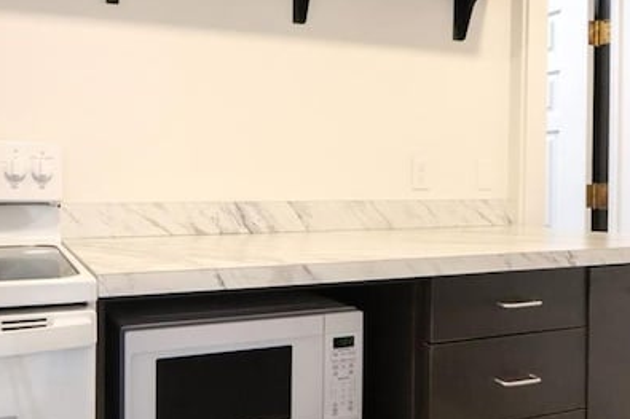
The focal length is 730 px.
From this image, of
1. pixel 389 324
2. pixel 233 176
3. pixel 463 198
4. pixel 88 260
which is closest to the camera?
pixel 88 260

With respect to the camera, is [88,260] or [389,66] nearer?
[88,260]

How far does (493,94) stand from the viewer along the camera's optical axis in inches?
94.5

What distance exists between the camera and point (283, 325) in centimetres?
148

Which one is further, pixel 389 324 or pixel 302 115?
pixel 302 115

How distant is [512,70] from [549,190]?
0.89m

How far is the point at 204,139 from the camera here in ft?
6.34

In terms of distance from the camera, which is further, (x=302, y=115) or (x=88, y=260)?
(x=302, y=115)

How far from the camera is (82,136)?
5.84 ft

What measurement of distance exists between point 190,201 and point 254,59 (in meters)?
0.44

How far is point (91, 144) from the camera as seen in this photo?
1.79m

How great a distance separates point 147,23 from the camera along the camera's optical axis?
1.86m

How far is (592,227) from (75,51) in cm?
221

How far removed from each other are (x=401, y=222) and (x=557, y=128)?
4.11 ft

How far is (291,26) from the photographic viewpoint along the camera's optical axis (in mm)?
2066

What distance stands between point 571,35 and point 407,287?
1918 mm

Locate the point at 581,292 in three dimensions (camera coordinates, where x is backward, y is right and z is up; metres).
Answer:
(-1.66, 0.60, -0.19)

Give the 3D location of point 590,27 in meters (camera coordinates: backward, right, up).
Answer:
(-2.99, 1.11, 0.73)

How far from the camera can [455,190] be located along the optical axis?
2.32 metres

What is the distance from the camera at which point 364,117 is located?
217cm

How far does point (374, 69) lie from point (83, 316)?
134 cm

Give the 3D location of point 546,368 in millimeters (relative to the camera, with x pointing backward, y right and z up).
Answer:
(-1622, 512, -354)

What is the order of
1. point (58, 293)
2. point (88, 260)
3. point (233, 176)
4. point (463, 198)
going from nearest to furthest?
point (58, 293) < point (88, 260) < point (233, 176) < point (463, 198)
